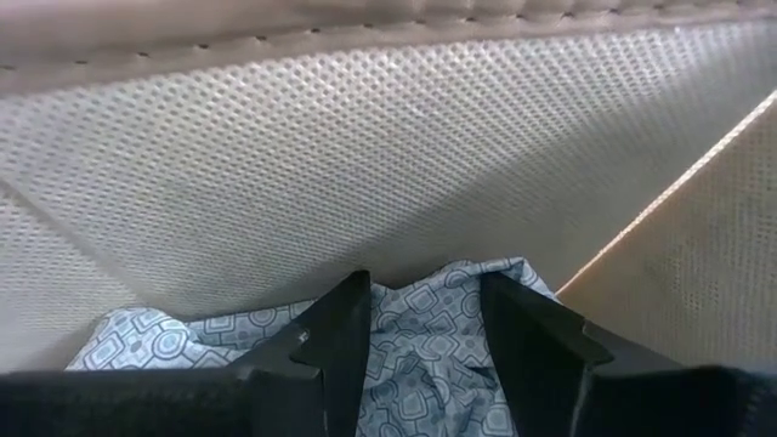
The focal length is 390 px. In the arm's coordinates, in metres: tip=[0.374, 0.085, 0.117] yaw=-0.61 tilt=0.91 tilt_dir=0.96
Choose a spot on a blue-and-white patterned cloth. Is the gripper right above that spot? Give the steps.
Blue-and-white patterned cloth: at (424, 308)
Where the gripper would land: (428, 289)
Gap right in the image ≈ -0.001 m
Gap up in the image ≈ -0.004 m
Image right, in the arm's axes = (cos(yaw), sin(yaw)) = (cos(-0.61), sin(-0.61)) = (0.820, -0.573)
Image up, in the arm's axes = (-sin(yaw), cos(yaw)) = (0.573, 0.820)
Move = gap right * image right + gap up * image up = -0.001 * (0.820, -0.573) + (-0.004) * (0.573, 0.820) = (-0.003, -0.003) m
Goal = tip + move = (0.374, 0.085) + (-0.003, -0.003) = (0.371, 0.082) m
Length of the move = sqrt((-0.003)^2 + (-0.003)^2) = 0.004 m
Lined up (within 0.02 m)? 0.004 < 0.02, so yes
